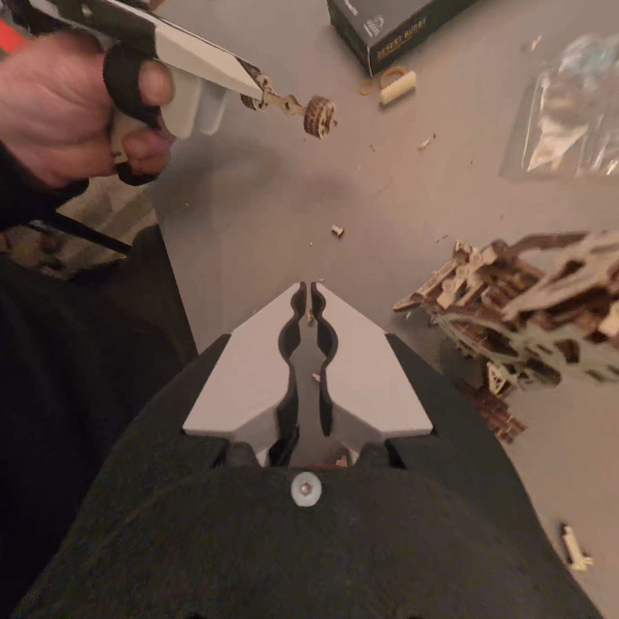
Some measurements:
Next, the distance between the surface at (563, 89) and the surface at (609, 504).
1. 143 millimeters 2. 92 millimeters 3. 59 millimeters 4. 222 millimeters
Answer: 4
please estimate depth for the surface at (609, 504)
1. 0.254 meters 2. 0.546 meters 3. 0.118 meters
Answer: 3
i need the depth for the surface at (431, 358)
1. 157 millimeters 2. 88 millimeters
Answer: 1
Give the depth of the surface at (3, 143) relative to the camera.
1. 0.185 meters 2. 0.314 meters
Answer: 1
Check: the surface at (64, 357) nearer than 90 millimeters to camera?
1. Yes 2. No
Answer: 2
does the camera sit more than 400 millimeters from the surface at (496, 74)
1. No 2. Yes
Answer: 1
